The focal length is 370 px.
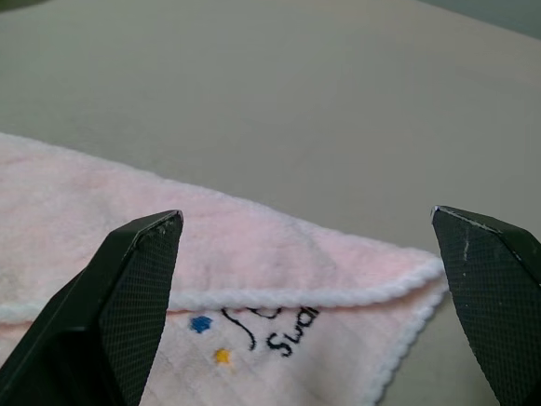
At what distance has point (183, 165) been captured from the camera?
264 mm

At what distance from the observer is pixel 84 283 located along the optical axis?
0.213 feet

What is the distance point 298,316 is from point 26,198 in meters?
0.18

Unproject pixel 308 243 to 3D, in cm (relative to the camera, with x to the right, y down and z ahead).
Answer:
(2.3, 2.4, 22.2)

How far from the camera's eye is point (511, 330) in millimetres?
70

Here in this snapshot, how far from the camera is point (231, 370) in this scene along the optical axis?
167mm

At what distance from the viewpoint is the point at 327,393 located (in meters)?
0.17

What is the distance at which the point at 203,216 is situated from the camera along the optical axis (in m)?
0.23

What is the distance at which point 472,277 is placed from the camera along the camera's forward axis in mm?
83

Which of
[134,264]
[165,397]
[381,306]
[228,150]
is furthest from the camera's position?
[228,150]

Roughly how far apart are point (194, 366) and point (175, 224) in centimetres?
9.4

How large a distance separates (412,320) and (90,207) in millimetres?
198

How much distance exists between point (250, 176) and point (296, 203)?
0.130ft

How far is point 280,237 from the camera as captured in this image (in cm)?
22.0

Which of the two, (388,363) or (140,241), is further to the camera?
(388,363)

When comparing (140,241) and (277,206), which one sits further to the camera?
(277,206)

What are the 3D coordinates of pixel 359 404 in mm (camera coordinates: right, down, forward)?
(41, 92, 167)

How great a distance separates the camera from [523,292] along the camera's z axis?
67 mm

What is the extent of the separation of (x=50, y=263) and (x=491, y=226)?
0.20 meters

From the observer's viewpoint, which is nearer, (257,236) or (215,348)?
(215,348)

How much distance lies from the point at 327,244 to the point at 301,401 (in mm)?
91

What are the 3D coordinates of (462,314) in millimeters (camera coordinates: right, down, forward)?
(46, 27, 87)

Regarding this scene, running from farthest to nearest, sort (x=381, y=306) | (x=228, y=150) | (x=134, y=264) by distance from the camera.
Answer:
(x=228, y=150) > (x=381, y=306) > (x=134, y=264)
